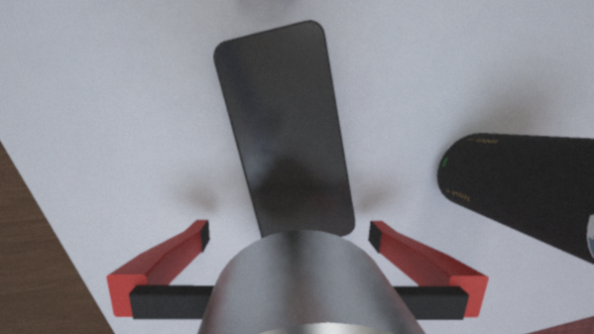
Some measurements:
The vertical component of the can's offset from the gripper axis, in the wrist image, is 3.9 centimeters up.
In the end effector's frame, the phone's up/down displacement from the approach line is 6.3 centimeters up.
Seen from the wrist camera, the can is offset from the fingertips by 10.8 centimeters to the right.
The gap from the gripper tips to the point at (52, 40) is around 19.2 centimeters.
